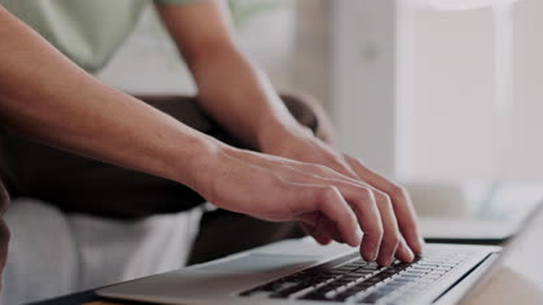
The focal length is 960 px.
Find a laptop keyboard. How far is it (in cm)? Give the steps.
Position in the image: (363, 281)
Endpoints: (239, 295), (471, 253)
Size in pixels = sqrt((471 - 239)^2 + (295 - 253)^2) = 236 px
Real size: about 20.0 cm
Depth = focal length * real size / size in pixels = 960 * 20.0 / 236 = 81.4 cm
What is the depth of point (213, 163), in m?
0.897
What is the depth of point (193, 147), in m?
0.912
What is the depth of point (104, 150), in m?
0.919
